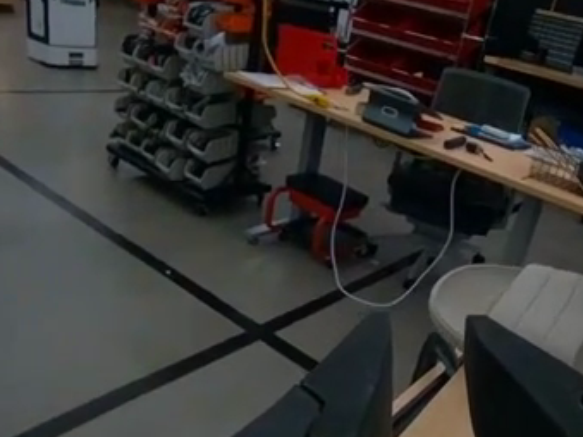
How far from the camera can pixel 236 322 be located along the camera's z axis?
2.205 metres

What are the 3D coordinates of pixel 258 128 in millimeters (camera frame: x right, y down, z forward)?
(-169, -505, 3231)

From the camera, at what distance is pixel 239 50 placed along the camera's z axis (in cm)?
286.0

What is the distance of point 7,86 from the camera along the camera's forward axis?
4721mm

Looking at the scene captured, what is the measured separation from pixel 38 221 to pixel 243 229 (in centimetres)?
93.4

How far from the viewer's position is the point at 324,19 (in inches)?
116.35

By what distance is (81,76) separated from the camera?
5.442 meters

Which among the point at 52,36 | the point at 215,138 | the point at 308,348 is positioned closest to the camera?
the point at 308,348

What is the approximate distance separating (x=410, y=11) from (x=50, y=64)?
3.361 metres

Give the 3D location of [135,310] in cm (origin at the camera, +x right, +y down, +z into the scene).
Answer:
(-57.9, 35.0, 219.8)

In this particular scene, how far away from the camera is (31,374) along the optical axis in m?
1.812

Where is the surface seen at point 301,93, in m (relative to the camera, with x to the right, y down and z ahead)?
(0.056, -0.551, 2.523)

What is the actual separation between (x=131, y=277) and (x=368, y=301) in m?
1.011

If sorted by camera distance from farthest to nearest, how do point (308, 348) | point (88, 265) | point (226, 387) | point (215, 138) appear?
point (215, 138)
point (88, 265)
point (308, 348)
point (226, 387)

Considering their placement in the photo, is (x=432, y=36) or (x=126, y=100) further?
(x=432, y=36)

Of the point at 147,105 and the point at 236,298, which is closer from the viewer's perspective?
the point at 236,298

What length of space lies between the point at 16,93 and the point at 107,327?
315.5 cm

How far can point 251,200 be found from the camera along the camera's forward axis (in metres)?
3.379

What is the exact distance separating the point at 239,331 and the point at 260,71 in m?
1.371

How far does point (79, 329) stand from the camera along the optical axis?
204.3cm

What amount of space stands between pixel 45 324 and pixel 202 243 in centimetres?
89.0

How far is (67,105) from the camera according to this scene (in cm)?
452.4

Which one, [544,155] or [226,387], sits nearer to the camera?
[226,387]
